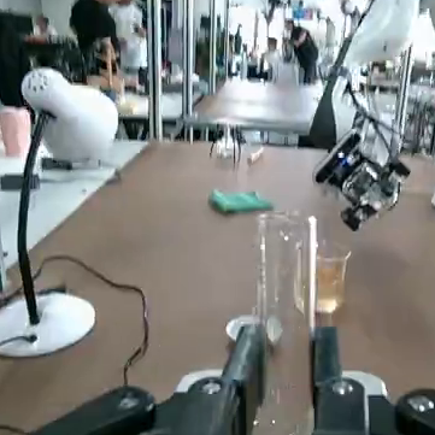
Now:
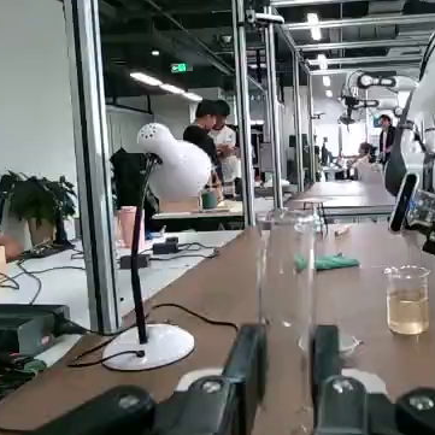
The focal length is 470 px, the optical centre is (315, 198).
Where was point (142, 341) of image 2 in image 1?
[33, 322]
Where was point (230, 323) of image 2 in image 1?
[137, 287]
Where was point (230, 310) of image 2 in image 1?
[136, 267]
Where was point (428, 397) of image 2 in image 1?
on the gripper
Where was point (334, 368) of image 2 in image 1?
on the gripper
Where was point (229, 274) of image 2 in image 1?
[133, 210]
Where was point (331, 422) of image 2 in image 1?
on the gripper
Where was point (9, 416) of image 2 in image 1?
out of view
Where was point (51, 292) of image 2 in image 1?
out of view
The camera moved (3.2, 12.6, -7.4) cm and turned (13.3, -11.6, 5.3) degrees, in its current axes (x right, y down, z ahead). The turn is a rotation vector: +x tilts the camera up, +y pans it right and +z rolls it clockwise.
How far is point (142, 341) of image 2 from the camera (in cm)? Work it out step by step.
Same point in image 1: (33, 322)
Lens distortion: small
Corrected for the turn = (33, 322) rotated by (-13.3, 11.6, -5.3) degrees = (147, 452)
Disparity in y = 452 − 341 = 111 px
Pixels from centre = 452 − 198 = 254 px
Depth = (focal length × move down − pixels from centre × move ahead) / disparity = (470 × 12.6 − 254 × (-7.4)) / 111 = (5922 − (-1879.6)) / 111 = 7801.6 / 111 = 70.3 cm
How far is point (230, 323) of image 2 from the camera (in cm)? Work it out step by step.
Same point in image 1: (137, 287)
Lens distortion: small
Corrected for the turn = (137, 287) rotated by (-13.3, 11.6, -5.3) degrees = (244, 412)
Disparity in y = 412 − 323 = 89 px
Pixels from centre = 412 − 198 = 214 px
Depth = (focal length × move down − pixels from centre × move ahead) / disparity = (470 × 12.6 − 214 × (-7.4)) / 89 = (5922 − (-1583.6)) / 89 = 7505.6 / 89 = 84.3 cm
